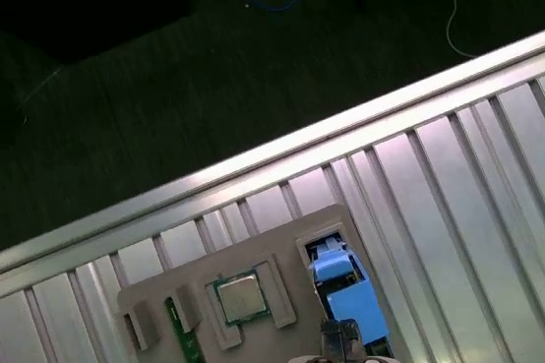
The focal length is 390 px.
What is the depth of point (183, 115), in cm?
116.6
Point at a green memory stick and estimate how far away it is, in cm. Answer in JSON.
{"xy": [189, 342], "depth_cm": 30.2}
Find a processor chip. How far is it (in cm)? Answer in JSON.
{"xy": [239, 293], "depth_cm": 30.8}
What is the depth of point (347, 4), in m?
1.203
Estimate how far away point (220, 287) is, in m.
0.309
